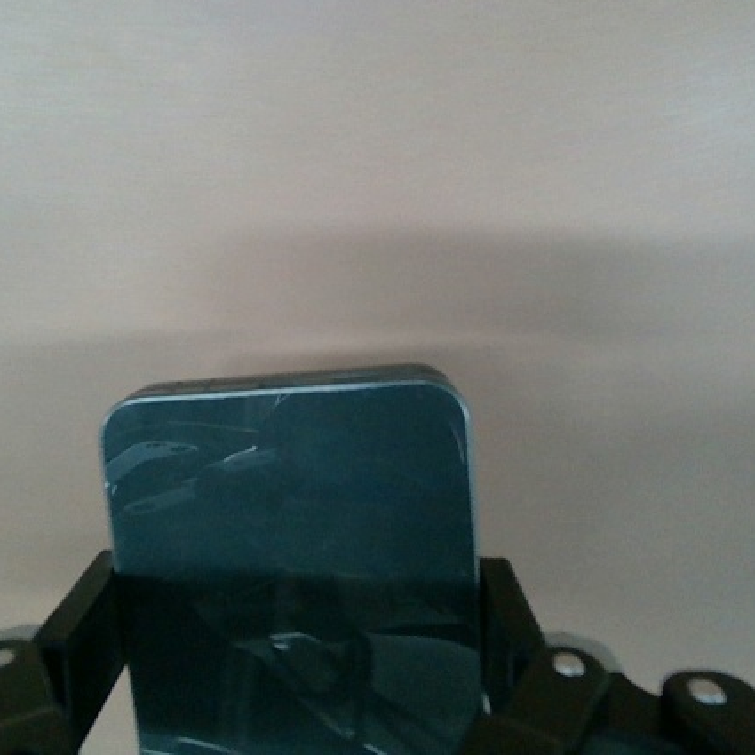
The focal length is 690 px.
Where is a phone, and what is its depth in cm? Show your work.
Position in the image: (294, 507)
Endpoints: (117, 579), (477, 556)
Apparent span = √((477 − 117)² + (579 − 556)²) = 361 px
True span ≈ 7.4 cm
Distance from the camera = focal length × true span ÷ apparent span = 690 × 7.4 ÷ 361 = 14.1 cm
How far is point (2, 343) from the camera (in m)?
0.209
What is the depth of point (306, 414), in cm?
13.6
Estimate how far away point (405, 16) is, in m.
0.192
